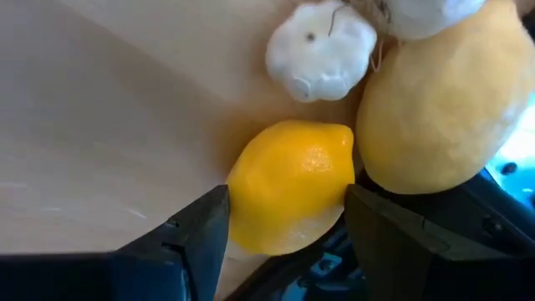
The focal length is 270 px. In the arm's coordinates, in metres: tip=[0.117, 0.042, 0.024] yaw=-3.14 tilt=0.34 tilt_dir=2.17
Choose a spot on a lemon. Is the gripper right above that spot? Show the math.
Lemon: at (293, 184)
Where the gripper would land: (293, 195)
Gap right in the picture ~ -0.001 m
Gap up in the picture ~ 0.008 m
Picture right, in the arm's axes = (cos(yaw), sin(yaw)) = (cos(-3.14), sin(-3.14)) = (-1.000, -0.002)
Picture up, in the arm's axes = (-sin(yaw), cos(yaw)) = (0.002, -1.000)
Move = gap right * picture right + gap up * picture up = -0.001 * (-1.000, -0.002) + 0.008 * (0.002, -1.000) = (0.001, -0.008) m
New position = tip + move = (0.117, 0.042) + (0.001, -0.008) = (0.118, 0.034) m
Length of the move = sqrt(0.001**2 + (-0.008)**2) = 0.008 m
Lined up (within 0.02 m)? 0.008 < 0.02, so yes
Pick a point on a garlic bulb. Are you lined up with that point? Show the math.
Garlic bulb: at (321, 50)
Where the gripper would land: (293, 195)
Gap right in the picture ~ 0.009 m
Gap up in the picture ~ 0.053 m
Picture right, in the arm's axes = (cos(yaw), sin(yaw)) = (cos(-3.14), sin(-3.14)) = (-1.000, -0.002)
Picture up, in the arm's axes = (-sin(yaw), cos(yaw)) = (0.002, -1.000)
Move = gap right * picture right + gap up * picture up = 0.009 * (-1.000, -0.002) + 0.053 * (0.002, -1.000) = (-0.009, -0.053) m
New position = tip + move = (0.117, 0.042) + (-0.009, -0.053) = (0.108, -0.011) m
Length of the move = sqrt((-0.009)**2 + (-0.053)**2) = 0.054 m
Lined up (within 0.02 m)? 0.054 >= 0.02, so no
